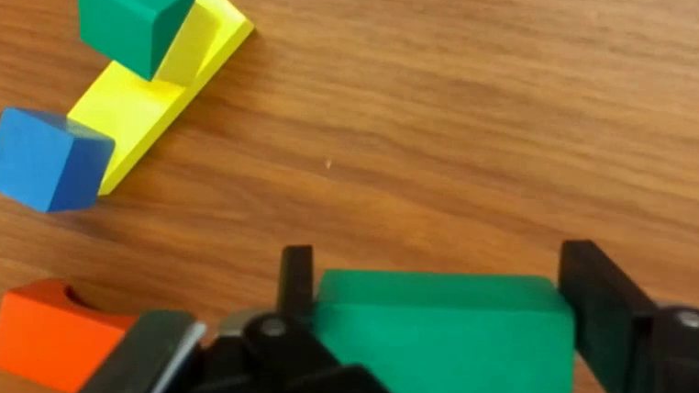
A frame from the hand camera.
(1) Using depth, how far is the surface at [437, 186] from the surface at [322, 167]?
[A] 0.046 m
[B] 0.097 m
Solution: A
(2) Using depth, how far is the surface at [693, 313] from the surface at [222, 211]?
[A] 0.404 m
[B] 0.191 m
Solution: B
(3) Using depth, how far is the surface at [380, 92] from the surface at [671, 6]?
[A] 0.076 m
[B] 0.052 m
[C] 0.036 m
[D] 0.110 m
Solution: D
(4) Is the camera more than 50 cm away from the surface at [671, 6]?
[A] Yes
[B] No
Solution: B
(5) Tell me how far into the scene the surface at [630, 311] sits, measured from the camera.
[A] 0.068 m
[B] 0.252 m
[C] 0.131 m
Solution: C
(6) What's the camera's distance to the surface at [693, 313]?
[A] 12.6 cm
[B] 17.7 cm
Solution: A
